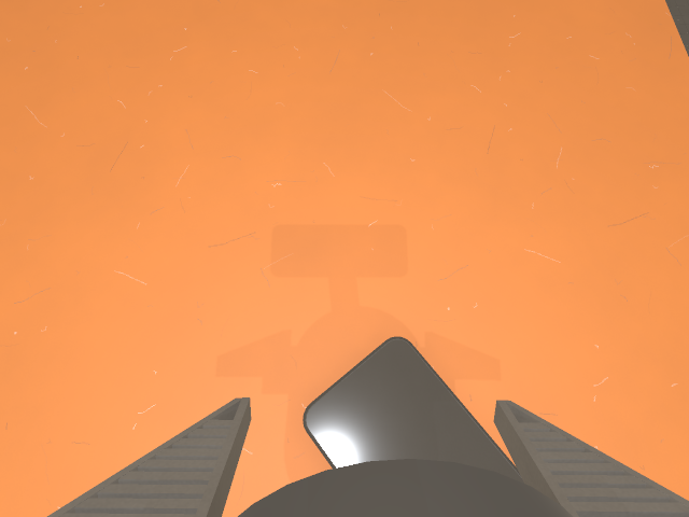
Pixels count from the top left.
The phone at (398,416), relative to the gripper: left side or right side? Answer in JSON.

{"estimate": "right"}

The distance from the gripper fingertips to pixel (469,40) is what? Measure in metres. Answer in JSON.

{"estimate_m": 0.292}

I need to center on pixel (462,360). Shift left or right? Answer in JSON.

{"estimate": "right"}

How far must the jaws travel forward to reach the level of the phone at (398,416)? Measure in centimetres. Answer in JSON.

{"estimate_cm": 8.1}

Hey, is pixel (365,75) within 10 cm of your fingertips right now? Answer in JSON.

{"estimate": false}

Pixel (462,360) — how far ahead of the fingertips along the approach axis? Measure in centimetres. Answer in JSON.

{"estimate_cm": 10.4}

